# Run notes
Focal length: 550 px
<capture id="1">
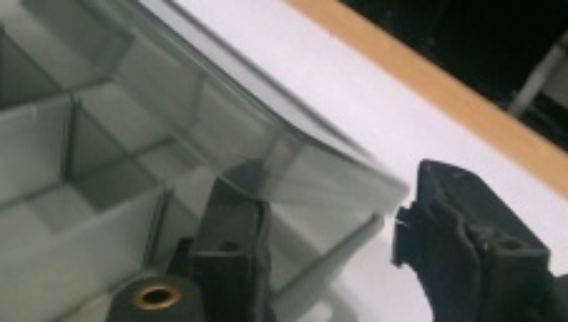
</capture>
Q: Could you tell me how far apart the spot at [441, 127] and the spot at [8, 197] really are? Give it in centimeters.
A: approx. 24.3 cm
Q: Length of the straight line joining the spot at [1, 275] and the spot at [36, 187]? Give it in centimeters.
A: approx. 7.2 cm
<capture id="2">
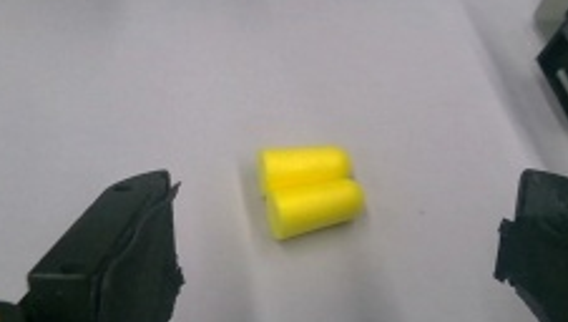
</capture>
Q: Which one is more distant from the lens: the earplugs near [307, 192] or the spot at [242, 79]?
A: the spot at [242, 79]
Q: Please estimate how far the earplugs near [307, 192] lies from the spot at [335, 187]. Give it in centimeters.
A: approx. 0.7 cm
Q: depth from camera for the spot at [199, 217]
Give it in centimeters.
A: approx. 14.1 cm
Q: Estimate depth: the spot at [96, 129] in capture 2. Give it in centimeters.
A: approx. 15.4 cm
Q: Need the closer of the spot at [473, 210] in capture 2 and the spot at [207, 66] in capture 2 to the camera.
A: the spot at [473, 210] in capture 2
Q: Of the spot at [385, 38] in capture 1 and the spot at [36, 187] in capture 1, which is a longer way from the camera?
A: the spot at [385, 38] in capture 1
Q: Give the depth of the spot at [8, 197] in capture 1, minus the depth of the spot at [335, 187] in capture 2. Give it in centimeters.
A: 5.0 cm
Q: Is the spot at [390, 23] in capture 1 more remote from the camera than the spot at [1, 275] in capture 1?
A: yes
